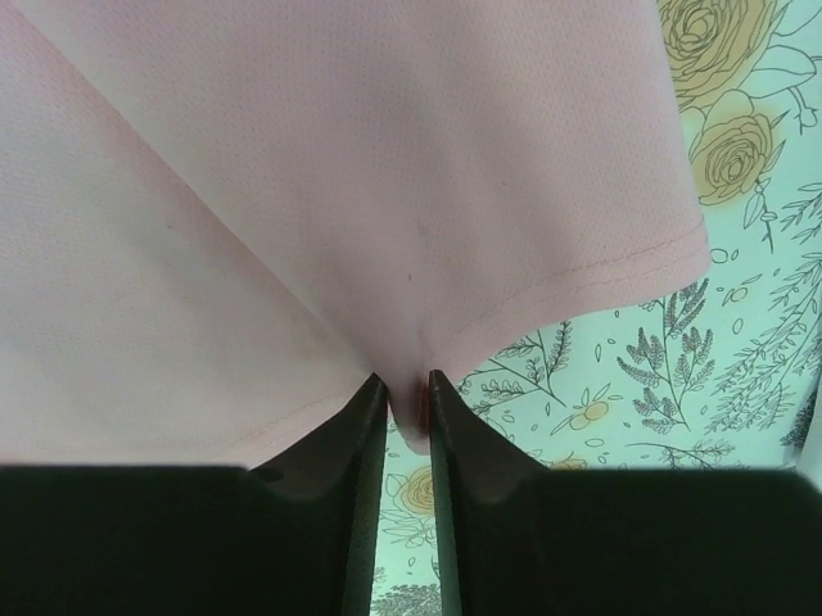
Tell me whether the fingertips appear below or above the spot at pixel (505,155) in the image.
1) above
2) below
2

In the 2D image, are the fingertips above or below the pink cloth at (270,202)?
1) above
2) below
2

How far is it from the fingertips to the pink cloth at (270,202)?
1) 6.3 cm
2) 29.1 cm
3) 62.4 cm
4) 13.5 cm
1

